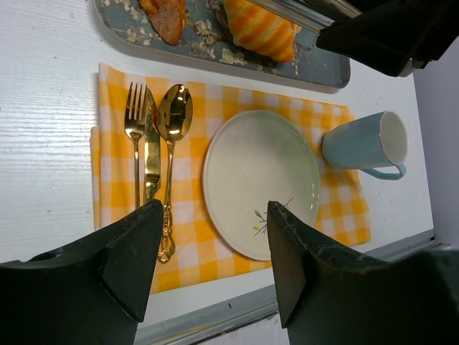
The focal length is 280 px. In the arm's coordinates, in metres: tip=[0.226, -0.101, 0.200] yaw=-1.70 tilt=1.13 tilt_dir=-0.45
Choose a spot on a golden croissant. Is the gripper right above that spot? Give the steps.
Golden croissant: at (260, 31)
Going straight down, the gripper lands at: (123, 212)
Error right in the picture ~ 0.143 m
Error up in the picture ~ 0.232 m
Picture right, in the arm's axes = (cos(yaw), sin(yaw)) = (cos(-1.70), sin(-1.70)) = (-0.129, -0.992)
Picture up, in the arm's axes = (-sin(yaw), cos(yaw)) = (0.992, -0.129)
Move = error right * picture right + error up * picture up = 0.143 * (-0.129, -0.992) + 0.232 * (0.992, -0.129) = (0.212, -0.172) m
Target = tip + move = (0.226, -0.101) + (0.212, -0.172) = (0.438, -0.273) m
Length of the move = sqrt(0.212**2 + (-0.172)**2) = 0.273 m
Lined up (within 0.02 m)? 0.273 >= 0.02, so no
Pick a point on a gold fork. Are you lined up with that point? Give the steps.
Gold fork: at (134, 114)
Going straight down, the gripper lands at: (123, 212)
Error right in the picture ~ 0.003 m
Error up in the picture ~ 0.108 m
Picture right, in the arm's axes = (cos(yaw), sin(yaw)) = (cos(-1.70), sin(-1.70)) = (-0.129, -0.992)
Picture up, in the arm's axes = (-sin(yaw), cos(yaw)) = (0.992, -0.129)
Move = error right * picture right + error up * picture up = 0.003 * (-0.129, -0.992) + 0.108 * (0.992, -0.129) = (0.107, -0.017) m
Target = tip + move = (0.226, -0.101) + (0.107, -0.017) = (0.333, -0.118) m
Length of the move = sqrt(0.107**2 + (-0.017)**2) = 0.108 m
Lined up (within 0.02 m)? 0.108 >= 0.02, so no
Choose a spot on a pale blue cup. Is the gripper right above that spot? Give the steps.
Pale blue cup: at (371, 141)
Going straight down, the gripper lands at: (123, 212)
Error right in the picture ~ 0.315 m
Error up in the picture ~ 0.102 m
Picture right, in the arm's axes = (cos(yaw), sin(yaw)) = (cos(-1.70), sin(-1.70)) = (-0.129, -0.992)
Picture up, in the arm's axes = (-sin(yaw), cos(yaw)) = (0.992, -0.129)
Move = error right * picture right + error up * picture up = 0.315 * (-0.129, -0.992) + 0.102 * (0.992, -0.129) = (0.061, -0.326) m
Target = tip + move = (0.226, -0.101) + (0.061, -0.326) = (0.287, -0.427) m
Length of the move = sqrt(0.061**2 + (-0.326)**2) = 0.332 m
Lined up (within 0.02 m)? 0.332 >= 0.02, so no
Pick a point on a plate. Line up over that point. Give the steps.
Plate: at (260, 161)
Going straight down, the gripper lands at: (123, 212)
Error right in the picture ~ 0.185 m
Error up in the picture ~ 0.074 m
Picture right, in the arm's axes = (cos(yaw), sin(yaw)) = (cos(-1.70), sin(-1.70)) = (-0.129, -0.992)
Picture up, in the arm's axes = (-sin(yaw), cos(yaw)) = (0.992, -0.129)
Move = error right * picture right + error up * picture up = 0.185 * (-0.129, -0.992) + 0.074 * (0.992, -0.129) = (0.050, -0.193) m
Target = tip + move = (0.226, -0.101) + (0.050, -0.193) = (0.276, -0.294) m
Length of the move = sqrt(0.050**2 + (-0.193)**2) = 0.199 m
Lined up before moving (within 0.02 m)? 0.199 >= 0.02, so no
